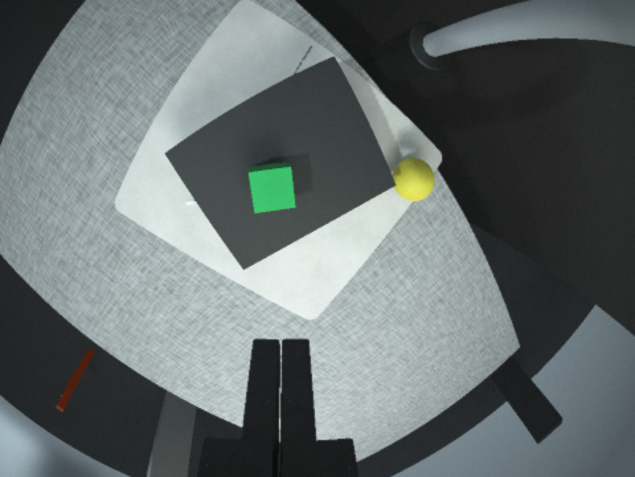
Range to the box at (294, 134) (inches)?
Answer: 12.7
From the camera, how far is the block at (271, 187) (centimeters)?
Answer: 29.7
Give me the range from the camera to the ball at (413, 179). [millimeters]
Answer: 403
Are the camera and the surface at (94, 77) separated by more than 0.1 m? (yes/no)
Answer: Yes.
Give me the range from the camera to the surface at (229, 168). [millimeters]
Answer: 323
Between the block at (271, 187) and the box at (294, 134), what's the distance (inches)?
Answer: 3.1
